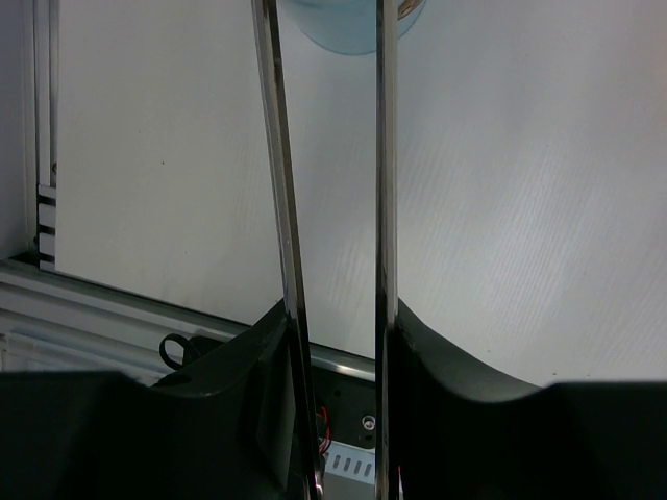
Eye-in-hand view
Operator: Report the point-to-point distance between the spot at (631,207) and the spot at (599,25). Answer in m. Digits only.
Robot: 0.133
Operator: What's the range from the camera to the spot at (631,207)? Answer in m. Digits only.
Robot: 0.307
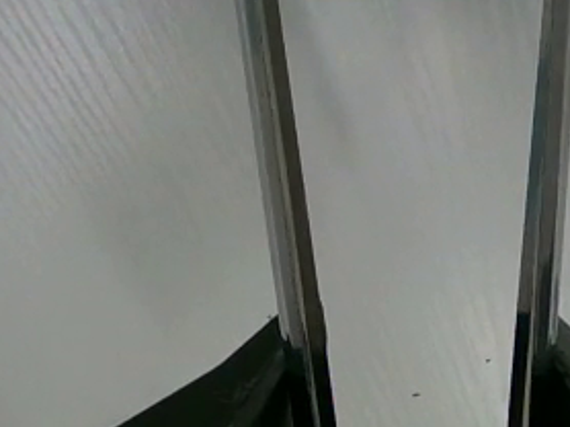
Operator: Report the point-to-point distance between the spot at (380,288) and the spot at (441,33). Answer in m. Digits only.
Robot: 0.084
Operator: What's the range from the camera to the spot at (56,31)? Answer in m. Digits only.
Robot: 0.211
